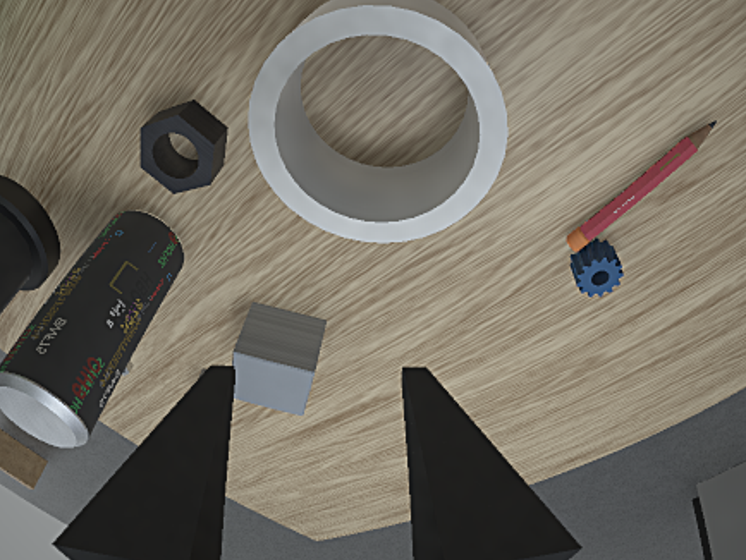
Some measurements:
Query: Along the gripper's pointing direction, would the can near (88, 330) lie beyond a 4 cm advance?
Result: Yes.
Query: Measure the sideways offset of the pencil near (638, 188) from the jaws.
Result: Right: 15.5 cm.
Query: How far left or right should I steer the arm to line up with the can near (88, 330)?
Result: Left: 10.5 cm.
